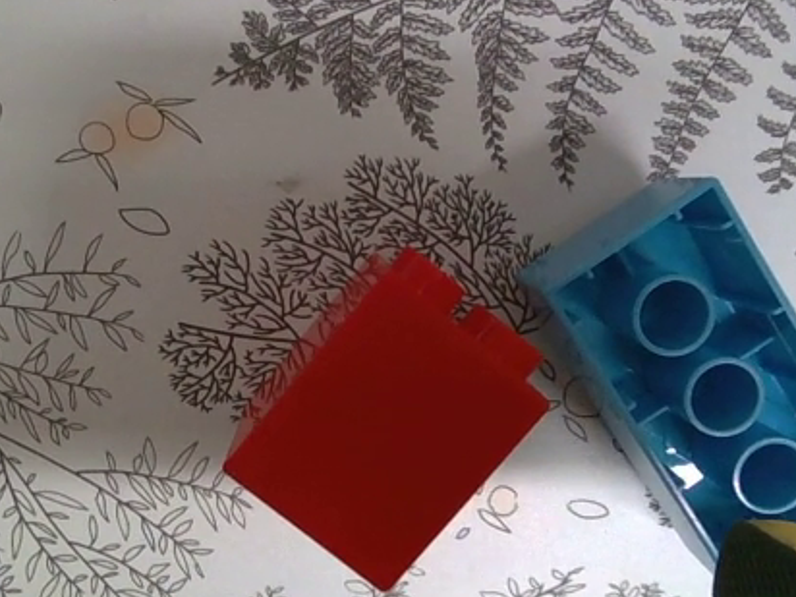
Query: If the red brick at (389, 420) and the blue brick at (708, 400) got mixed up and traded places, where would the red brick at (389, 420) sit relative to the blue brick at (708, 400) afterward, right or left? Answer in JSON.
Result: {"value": "right"}
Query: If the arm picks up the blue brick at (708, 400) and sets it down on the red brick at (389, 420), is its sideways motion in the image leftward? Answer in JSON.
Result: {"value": "yes"}
